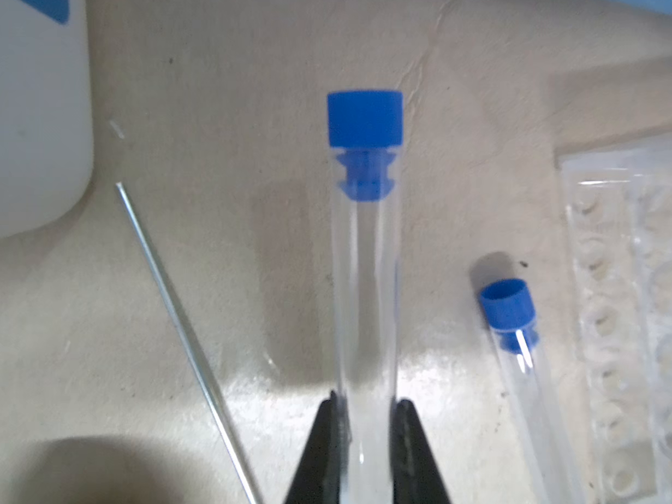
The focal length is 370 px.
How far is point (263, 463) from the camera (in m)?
0.13
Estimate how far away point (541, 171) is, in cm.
12.3
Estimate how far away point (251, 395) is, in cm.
12.3
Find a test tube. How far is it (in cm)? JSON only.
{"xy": [507, 303], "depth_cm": 11.6}
